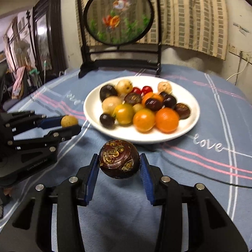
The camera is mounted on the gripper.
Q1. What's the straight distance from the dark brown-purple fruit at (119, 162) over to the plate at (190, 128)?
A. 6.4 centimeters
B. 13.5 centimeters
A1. B

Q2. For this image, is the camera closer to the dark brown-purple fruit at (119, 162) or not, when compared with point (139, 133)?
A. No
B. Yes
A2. B

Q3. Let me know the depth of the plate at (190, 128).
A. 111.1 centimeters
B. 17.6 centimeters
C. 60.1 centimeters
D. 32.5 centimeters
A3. B

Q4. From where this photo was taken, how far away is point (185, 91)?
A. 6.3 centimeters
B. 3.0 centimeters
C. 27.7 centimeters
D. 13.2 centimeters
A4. C

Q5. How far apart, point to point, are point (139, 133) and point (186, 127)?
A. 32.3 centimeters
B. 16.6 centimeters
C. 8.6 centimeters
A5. C

